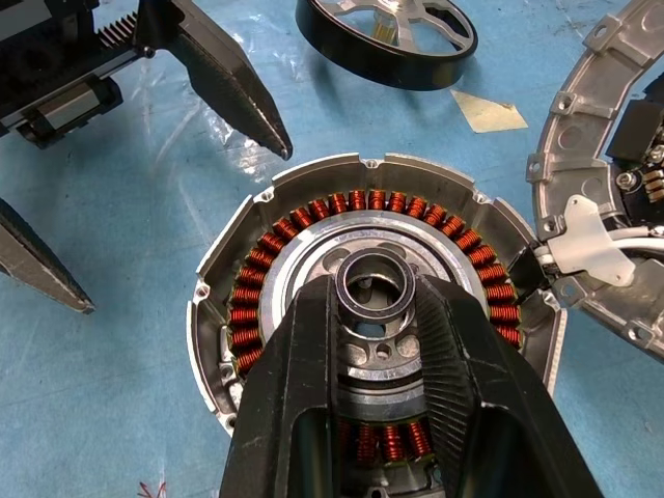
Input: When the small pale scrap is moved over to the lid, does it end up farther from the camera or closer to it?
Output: closer
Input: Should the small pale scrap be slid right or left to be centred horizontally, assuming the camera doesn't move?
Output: left
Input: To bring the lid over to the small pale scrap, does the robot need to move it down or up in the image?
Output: up
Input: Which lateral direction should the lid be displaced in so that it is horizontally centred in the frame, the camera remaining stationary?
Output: left
